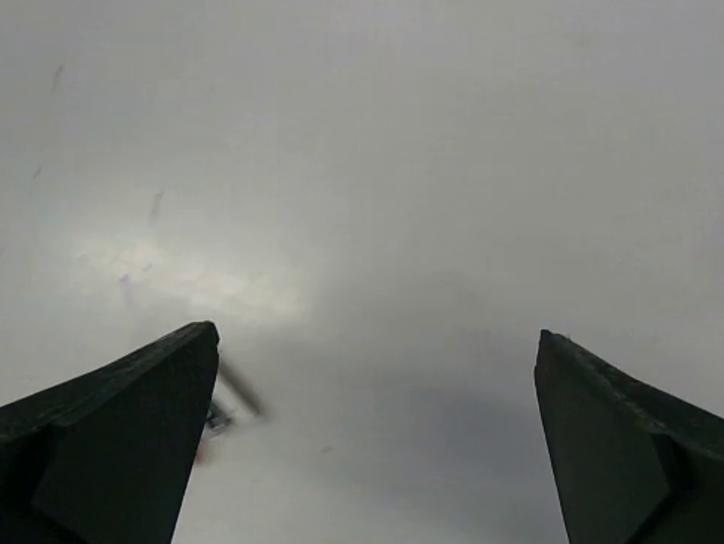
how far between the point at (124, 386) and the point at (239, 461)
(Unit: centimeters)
The distance is about 22.8 centimeters.

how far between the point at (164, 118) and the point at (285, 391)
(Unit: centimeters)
The distance is about 16.1 centimeters.

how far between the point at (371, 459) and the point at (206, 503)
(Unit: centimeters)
The distance is about 9.0 centimeters.

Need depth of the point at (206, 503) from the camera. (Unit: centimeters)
Its depth is about 31.2 centimeters.

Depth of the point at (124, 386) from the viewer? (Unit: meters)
Approximately 0.103 meters.

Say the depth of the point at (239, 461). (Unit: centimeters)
Estimated at 31.4 centimeters.

